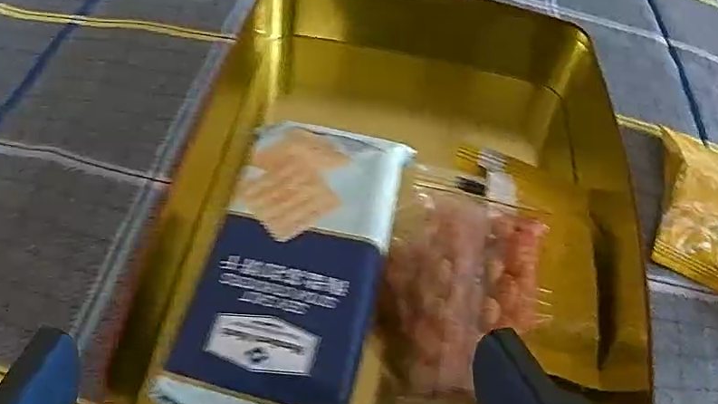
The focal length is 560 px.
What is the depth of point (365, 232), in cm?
18.0
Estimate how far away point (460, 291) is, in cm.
17.3
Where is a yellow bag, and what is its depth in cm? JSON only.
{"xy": [703, 235], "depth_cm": 22.3}
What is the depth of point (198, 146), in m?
0.208
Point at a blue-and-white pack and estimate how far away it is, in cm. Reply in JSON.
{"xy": [266, 353], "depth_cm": 15.2}
